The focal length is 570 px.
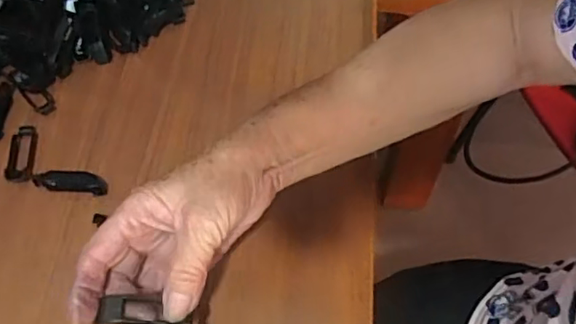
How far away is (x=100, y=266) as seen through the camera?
0.32 m

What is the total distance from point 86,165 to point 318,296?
0.707ft

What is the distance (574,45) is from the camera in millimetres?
346

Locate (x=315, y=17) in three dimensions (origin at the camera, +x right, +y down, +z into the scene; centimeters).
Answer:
(2.7, -14.4, 56.7)

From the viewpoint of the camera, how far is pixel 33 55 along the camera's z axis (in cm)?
48.6

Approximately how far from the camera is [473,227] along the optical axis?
111.4 centimetres

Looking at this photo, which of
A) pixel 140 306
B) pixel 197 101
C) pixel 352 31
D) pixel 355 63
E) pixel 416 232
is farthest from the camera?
pixel 416 232

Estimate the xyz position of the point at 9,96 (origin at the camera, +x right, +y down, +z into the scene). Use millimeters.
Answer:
(-244, -58, 502)

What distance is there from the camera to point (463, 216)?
111.4 centimetres

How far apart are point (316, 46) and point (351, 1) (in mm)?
69

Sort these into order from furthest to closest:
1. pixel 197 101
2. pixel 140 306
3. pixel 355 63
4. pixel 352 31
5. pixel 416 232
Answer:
1. pixel 416 232
2. pixel 352 31
3. pixel 197 101
4. pixel 355 63
5. pixel 140 306

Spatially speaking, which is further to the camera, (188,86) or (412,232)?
(412,232)

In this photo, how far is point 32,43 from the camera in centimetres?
47.8

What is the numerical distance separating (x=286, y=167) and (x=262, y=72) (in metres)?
0.19

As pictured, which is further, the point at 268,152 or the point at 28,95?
the point at 28,95

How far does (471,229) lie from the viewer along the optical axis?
3.663 ft

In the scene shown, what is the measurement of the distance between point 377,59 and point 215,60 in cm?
20.3

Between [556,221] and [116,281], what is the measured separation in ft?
3.19

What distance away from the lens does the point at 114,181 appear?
18.03 inches

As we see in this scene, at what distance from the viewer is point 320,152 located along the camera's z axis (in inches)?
14.76

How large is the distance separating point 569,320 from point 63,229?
36.1 cm

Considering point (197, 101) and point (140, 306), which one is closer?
point (140, 306)

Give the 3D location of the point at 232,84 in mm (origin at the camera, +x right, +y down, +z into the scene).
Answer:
(-51, -71, 522)
